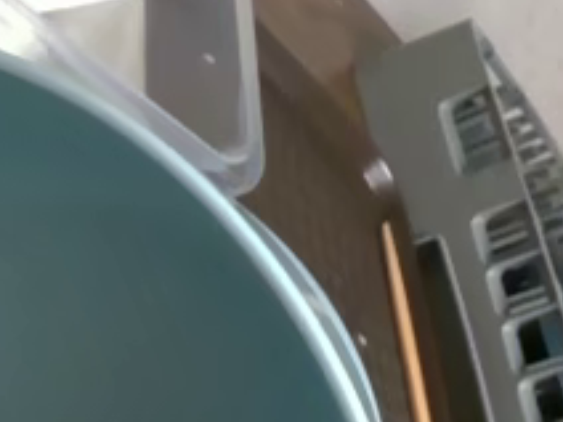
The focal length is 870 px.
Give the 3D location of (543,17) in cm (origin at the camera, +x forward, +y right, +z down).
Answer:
(86.5, 27.2, -20.1)

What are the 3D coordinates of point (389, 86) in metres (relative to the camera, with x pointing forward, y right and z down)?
(0.659, 0.084, -0.096)

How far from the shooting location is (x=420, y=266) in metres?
0.601

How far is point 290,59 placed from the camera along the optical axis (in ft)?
1.780

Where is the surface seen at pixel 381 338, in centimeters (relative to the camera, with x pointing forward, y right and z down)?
(51.5, 6.1, 7.6)

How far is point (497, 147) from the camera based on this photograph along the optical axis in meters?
0.604

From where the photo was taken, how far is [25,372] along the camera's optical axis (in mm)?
135

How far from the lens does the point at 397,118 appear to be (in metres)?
0.648

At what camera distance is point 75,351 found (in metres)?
0.131

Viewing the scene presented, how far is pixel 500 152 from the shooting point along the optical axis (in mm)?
603

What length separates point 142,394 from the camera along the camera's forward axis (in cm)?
12.7

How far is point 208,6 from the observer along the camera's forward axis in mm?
255
